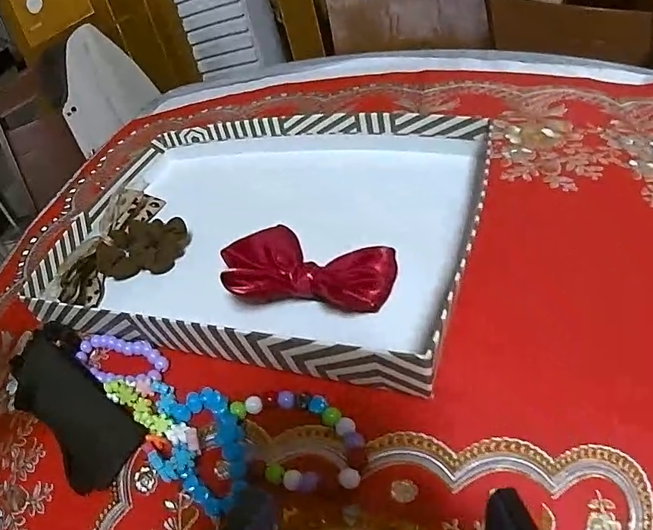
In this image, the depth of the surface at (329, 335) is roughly 25.6 centimeters.
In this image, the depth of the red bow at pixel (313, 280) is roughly 26.2 centimeters.
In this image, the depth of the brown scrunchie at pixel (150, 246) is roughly 33.8 centimeters.
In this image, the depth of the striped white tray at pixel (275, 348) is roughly 22.8 centimeters.
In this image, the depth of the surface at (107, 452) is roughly 21.5 centimeters.
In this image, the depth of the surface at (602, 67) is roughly 49.2 centimeters.
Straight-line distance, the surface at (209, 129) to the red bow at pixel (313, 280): 25.4 centimeters.
